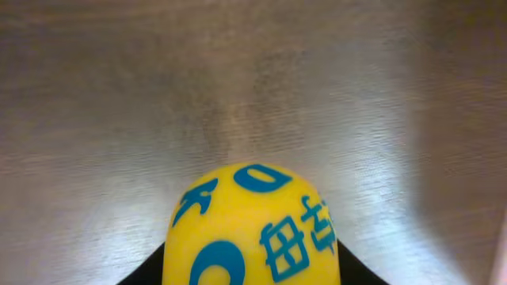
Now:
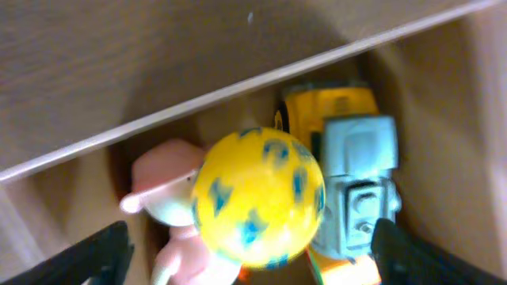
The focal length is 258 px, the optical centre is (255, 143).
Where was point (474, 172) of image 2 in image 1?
out of view
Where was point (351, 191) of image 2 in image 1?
out of view
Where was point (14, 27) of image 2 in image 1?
out of view
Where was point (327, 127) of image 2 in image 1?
out of view
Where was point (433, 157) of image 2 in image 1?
out of view
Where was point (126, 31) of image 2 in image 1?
out of view
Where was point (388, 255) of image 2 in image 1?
on the gripper
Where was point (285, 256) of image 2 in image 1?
out of view
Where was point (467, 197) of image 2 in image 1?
out of view
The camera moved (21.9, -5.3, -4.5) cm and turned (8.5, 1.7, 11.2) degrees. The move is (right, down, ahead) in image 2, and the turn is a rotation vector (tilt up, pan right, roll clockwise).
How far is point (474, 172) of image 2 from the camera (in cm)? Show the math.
In image 1: out of view, so can't triangulate
Depth by eye ≈ 12.3 cm
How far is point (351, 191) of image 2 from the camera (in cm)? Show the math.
In image 1: out of view, so can't triangulate
Depth by eye ≈ 12.9 cm
